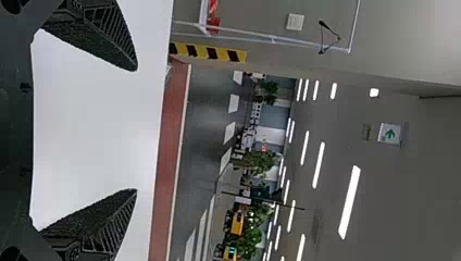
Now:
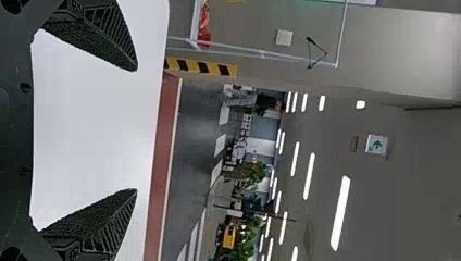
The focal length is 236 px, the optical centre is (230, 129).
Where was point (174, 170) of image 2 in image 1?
[183, 157]
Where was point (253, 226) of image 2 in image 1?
[261, 213]
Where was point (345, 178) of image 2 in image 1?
[355, 169]
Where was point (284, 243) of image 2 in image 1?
[291, 230]
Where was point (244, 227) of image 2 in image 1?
[252, 214]
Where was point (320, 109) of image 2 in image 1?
[331, 97]
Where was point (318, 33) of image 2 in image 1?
[329, 16]
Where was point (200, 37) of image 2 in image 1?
[209, 22]
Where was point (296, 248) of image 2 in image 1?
[303, 236]
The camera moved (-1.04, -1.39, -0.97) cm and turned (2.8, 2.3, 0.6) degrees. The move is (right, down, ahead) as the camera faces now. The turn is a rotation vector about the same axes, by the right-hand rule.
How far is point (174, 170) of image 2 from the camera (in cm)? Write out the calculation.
In image 1: (183, 157)
Lens distortion: small
Without the rotation = (183, 157) rotated by (-2.8, -2.3, -0.6) degrees = (173, 170)
Parallax in x = 173 - 174 = -1 px, too small to triangulate
Estimated depth ≈ 354.8 cm
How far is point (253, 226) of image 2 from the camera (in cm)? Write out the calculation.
In image 1: (261, 213)
Lens distortion: small
Without the rotation = (261, 213) rotated by (-2.8, -2.3, -0.6) degrees = (253, 226)
Parallax in x = 253 - 253 = 0 px, too small to triangulate
Estimated depth ≈ 1068.1 cm
